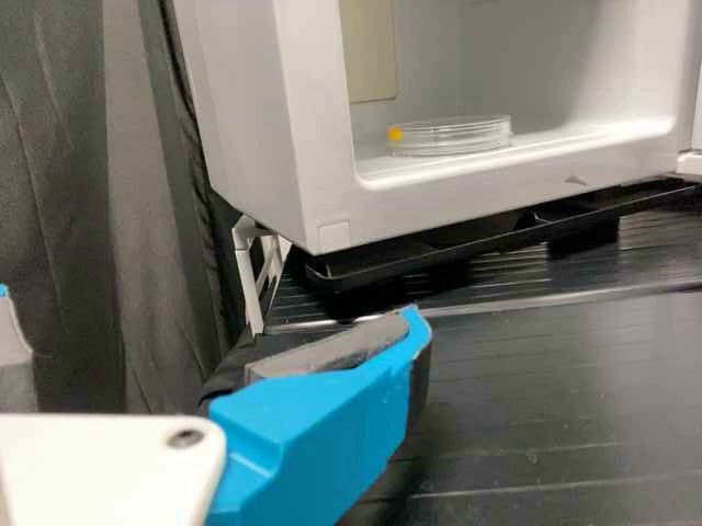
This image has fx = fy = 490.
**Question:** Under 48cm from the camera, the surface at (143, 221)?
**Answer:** No.

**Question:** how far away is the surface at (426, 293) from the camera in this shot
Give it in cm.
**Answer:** 31.2cm.

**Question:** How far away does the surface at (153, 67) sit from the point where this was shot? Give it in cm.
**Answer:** 66.1cm.

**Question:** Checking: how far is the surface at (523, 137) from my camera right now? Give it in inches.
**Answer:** 17.2in.

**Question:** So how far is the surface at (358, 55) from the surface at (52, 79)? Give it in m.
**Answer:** 0.398m.

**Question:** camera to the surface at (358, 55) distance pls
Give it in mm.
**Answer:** 552mm.

